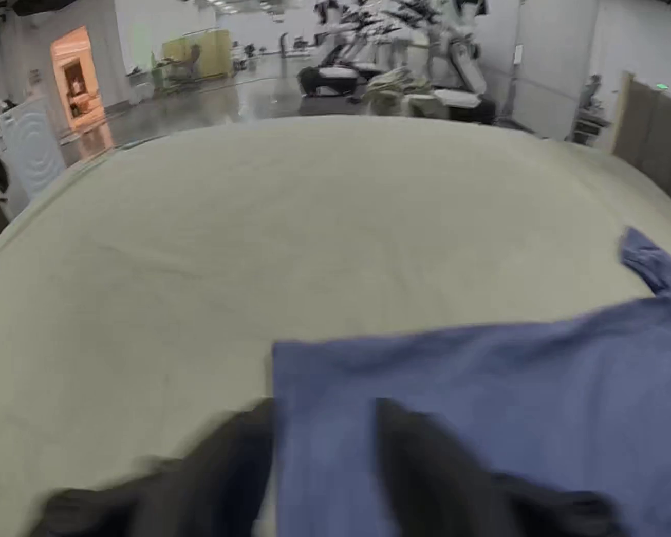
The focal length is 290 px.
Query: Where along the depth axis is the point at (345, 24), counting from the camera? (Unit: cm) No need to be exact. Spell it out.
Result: two hundred fifty-six centimetres
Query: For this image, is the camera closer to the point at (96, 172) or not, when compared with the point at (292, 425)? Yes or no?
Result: no
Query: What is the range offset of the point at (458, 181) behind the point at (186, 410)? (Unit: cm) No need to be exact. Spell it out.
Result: twenty-five centimetres
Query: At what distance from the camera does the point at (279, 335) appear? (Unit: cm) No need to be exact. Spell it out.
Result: twenty centimetres
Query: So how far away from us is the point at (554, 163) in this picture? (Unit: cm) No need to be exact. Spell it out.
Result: fifty-four centimetres
